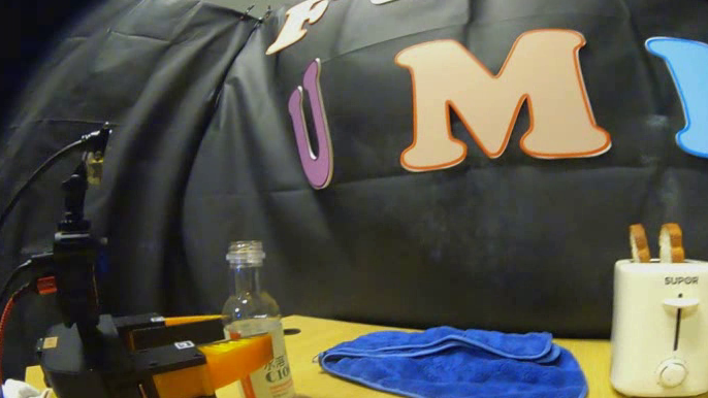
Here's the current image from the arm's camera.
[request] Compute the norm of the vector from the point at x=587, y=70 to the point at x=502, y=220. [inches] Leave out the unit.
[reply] 14.3
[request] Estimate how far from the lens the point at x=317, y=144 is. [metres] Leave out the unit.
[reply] 0.743
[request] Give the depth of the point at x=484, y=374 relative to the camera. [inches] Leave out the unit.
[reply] 13.0
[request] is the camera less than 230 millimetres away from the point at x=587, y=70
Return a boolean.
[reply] False
